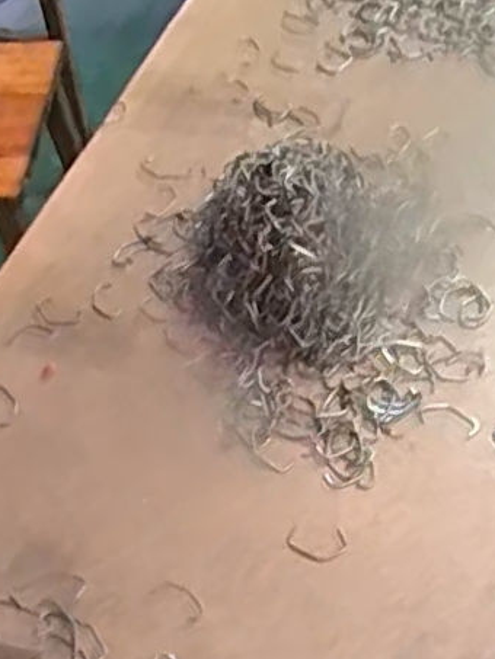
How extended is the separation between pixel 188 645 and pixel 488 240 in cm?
35.7

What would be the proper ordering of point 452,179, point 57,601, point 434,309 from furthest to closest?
point 452,179 > point 434,309 > point 57,601

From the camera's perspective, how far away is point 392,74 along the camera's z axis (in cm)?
76.2

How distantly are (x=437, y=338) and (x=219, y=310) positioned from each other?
0.147 metres

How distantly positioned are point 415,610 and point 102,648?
0.171m

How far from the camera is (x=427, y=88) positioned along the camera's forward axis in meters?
0.749

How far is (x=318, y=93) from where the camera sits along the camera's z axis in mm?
749

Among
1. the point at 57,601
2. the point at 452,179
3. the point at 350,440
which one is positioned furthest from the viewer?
the point at 452,179

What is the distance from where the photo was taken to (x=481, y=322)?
58.5cm

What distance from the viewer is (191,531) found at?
498mm

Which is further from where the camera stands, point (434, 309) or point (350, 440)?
point (434, 309)

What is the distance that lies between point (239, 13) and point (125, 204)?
0.913 feet

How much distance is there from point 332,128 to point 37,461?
1.212ft

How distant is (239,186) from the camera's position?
0.584 metres

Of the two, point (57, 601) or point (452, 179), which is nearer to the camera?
point (57, 601)

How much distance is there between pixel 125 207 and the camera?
2.165ft

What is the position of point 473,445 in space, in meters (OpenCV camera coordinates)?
(0.138, 0.071, 0.525)

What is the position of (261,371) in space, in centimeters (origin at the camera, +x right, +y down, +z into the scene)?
(0.9, 2.8, 56.2)

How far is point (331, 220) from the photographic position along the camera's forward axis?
0.557 meters

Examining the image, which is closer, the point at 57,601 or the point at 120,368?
the point at 57,601

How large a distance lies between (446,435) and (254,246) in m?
0.172

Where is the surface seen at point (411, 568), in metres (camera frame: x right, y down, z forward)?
(0.092, 0.135, 0.480)

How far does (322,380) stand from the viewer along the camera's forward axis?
55.6 centimetres
